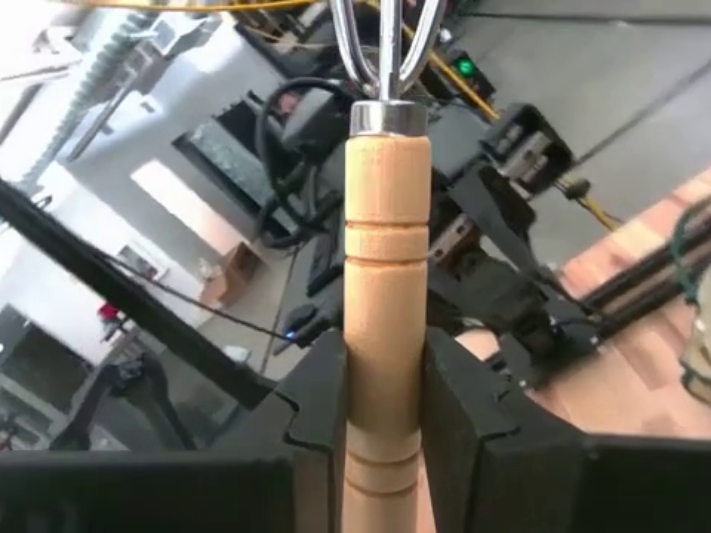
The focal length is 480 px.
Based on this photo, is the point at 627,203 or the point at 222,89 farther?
the point at 222,89

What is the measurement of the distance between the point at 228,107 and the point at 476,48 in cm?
278.0

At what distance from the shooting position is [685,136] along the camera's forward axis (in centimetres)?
215.2

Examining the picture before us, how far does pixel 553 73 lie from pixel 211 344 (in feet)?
12.664

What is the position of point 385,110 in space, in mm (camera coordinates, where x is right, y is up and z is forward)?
(6, 29, 91)

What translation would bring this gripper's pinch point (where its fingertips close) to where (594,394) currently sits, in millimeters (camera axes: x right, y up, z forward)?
(287, -137, 488)

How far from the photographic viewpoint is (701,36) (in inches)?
102.69

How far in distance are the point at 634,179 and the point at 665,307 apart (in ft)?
6.066

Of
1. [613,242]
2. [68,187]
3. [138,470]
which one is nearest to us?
[138,470]

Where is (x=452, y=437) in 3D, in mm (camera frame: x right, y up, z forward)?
(15, -26, 75)

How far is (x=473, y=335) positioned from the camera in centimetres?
83.3

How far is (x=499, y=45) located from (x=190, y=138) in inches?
138.53

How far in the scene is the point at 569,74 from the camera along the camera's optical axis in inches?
137.58

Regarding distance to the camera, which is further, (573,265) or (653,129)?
(653,129)

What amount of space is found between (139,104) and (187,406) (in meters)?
4.201

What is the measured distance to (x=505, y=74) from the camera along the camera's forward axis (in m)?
4.524

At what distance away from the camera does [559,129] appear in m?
3.011

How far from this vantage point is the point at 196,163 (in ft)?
17.598

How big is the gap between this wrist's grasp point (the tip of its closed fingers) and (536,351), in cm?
60.5

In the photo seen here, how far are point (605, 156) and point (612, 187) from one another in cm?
30.0

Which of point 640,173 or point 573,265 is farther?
point 640,173

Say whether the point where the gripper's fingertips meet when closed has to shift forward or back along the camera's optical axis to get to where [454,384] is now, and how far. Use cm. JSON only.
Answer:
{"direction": "back", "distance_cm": 3.2}

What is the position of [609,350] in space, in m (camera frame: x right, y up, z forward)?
(0.324, -0.107, 0.628)

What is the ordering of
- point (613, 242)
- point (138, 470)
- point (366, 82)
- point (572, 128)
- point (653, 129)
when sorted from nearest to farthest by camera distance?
point (138, 470) < point (366, 82) < point (613, 242) < point (653, 129) < point (572, 128)

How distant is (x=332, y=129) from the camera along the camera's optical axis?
1.100 feet

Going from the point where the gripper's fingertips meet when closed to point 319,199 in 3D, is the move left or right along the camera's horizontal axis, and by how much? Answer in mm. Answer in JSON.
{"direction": "left", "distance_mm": 29}

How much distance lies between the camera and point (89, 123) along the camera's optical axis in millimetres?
4938
